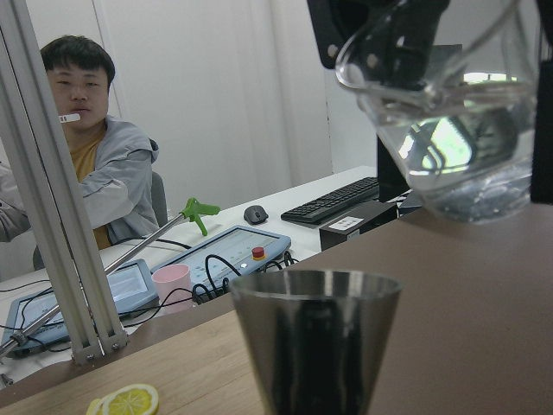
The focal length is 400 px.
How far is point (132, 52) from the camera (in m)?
2.292
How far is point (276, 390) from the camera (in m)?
0.164
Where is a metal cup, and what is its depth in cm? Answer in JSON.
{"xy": [315, 326], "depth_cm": 15.4}
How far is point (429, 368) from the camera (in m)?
0.450
